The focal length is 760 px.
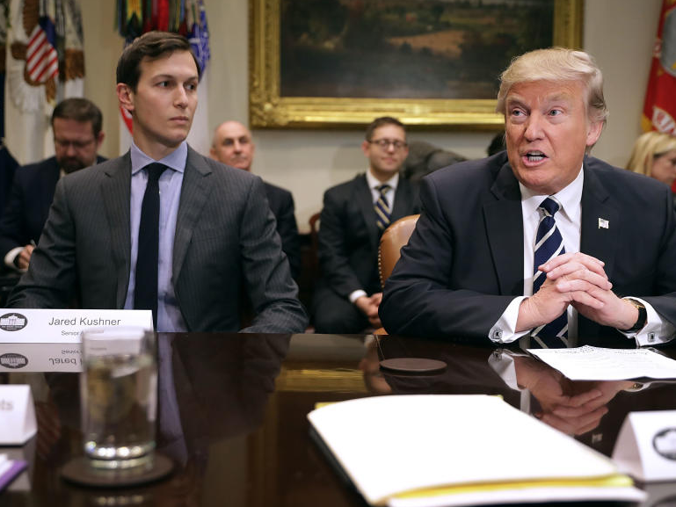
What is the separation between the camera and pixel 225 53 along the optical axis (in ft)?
17.6

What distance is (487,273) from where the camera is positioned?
6.50 feet

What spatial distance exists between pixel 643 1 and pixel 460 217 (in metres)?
4.32

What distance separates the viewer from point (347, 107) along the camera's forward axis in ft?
17.7

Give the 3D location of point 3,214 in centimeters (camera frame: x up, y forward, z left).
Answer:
(23, 456, 199)

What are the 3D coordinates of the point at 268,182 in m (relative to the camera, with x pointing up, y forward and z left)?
(0.50, 5.31, 0.48)

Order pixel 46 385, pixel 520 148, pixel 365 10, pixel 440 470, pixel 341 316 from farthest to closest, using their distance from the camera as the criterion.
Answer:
pixel 365 10 > pixel 341 316 > pixel 520 148 > pixel 46 385 > pixel 440 470

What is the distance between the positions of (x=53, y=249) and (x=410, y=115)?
3500mm

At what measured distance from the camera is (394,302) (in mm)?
1893

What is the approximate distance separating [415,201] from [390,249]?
7.67ft

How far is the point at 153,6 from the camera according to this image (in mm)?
4608

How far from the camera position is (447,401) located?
101cm

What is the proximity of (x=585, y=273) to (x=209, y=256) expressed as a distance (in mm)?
1154

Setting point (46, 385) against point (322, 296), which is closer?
point (46, 385)

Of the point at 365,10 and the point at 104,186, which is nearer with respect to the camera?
the point at 104,186

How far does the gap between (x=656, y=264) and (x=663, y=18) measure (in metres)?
3.95

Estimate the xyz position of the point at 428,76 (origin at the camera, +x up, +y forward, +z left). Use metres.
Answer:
(1.29, 5.45, -0.66)

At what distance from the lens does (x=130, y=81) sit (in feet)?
8.09

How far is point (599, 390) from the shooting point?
1196mm

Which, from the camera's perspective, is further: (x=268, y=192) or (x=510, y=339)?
(x=268, y=192)

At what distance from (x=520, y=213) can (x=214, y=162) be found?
3.43 feet

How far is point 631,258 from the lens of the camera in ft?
6.45

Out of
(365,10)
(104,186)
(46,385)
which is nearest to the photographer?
(46,385)
